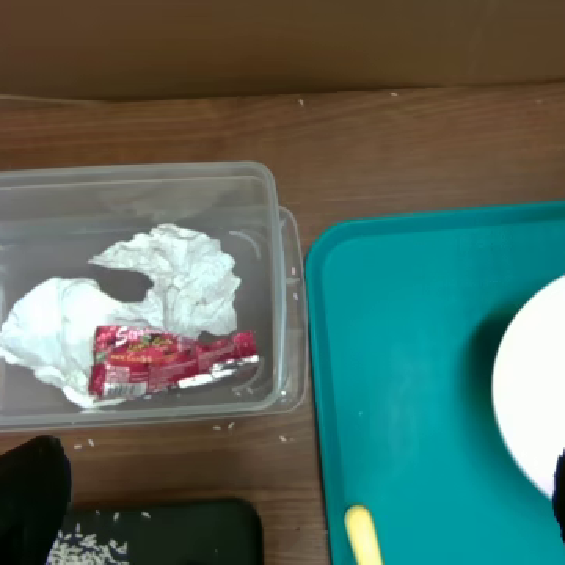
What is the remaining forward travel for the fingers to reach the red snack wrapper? 27.4 centimetres.
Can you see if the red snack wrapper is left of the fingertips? Yes.
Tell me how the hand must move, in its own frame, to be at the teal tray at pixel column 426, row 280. Right by 10.1 centimetres, then down by 13.1 centimetres, then forward by 35.2 centimetres.
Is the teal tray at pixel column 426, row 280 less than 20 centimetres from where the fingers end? No.
